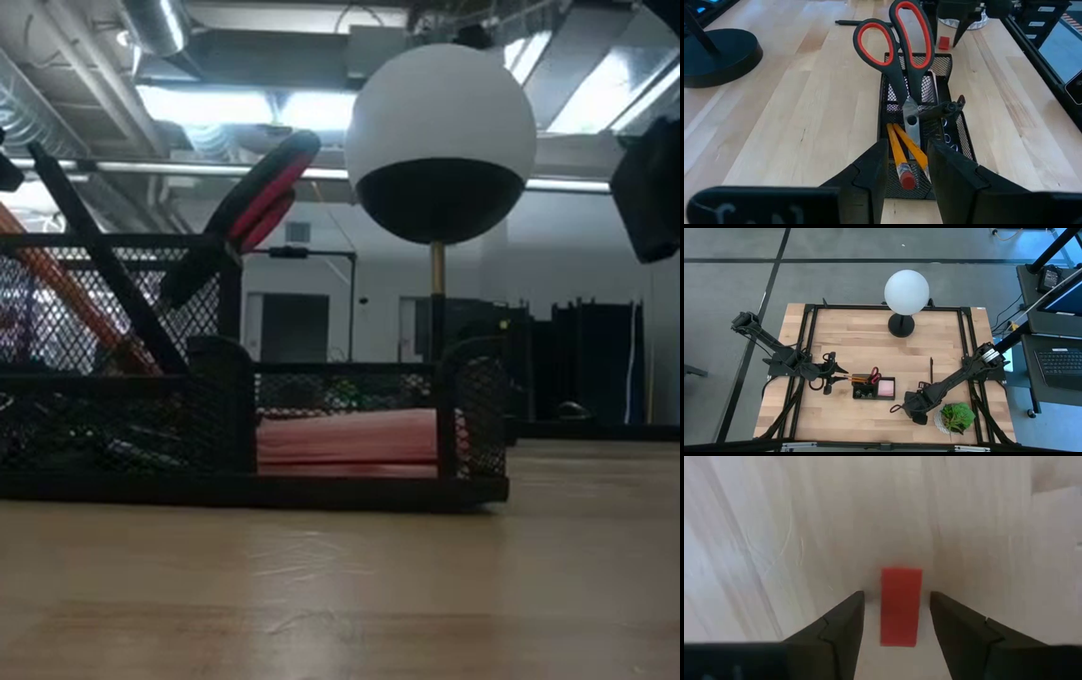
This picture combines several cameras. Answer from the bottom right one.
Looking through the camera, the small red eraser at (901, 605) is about 109 mm away.
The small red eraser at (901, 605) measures 21 mm across.
